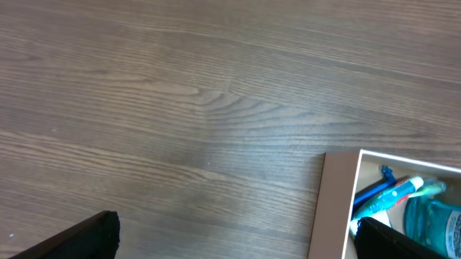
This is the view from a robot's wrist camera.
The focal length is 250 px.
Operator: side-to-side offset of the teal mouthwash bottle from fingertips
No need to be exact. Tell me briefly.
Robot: From here, 27 cm to the right.
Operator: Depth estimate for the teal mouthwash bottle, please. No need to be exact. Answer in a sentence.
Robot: The teal mouthwash bottle sits about 32 cm away.
